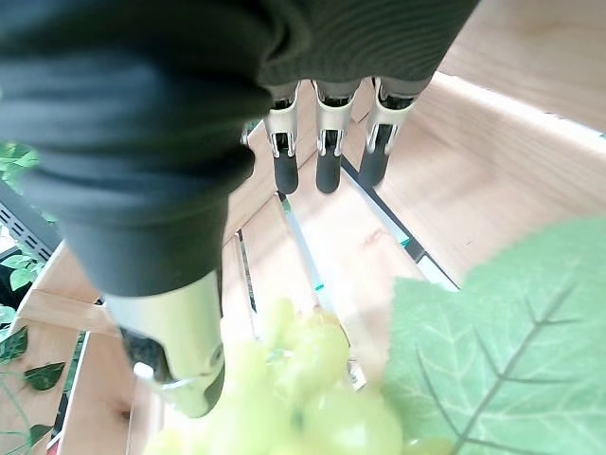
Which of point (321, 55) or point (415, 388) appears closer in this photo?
point (321, 55)

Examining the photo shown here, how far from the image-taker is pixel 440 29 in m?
0.069

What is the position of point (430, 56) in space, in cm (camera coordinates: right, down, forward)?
(3.7, -4.9, 7.9)

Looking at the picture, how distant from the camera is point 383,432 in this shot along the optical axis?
126 mm

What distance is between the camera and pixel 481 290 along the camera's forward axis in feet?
0.490

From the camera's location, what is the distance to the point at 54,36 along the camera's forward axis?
0.038m

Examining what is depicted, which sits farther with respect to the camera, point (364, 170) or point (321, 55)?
point (364, 170)

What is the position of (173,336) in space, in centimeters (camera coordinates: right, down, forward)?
(-2.8, 2.3, 7.3)

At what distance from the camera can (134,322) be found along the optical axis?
70 mm

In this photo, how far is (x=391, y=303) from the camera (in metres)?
0.175

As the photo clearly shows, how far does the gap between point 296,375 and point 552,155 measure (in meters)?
0.162

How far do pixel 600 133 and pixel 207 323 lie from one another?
7.24 inches

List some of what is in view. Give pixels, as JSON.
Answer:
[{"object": "grapes", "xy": [313, 378]}]

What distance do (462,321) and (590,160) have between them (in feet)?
0.295

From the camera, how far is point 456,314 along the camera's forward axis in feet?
0.494

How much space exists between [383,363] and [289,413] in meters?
0.057

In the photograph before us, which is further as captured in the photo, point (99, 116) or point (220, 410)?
point (220, 410)

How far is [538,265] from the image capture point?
0.455 ft
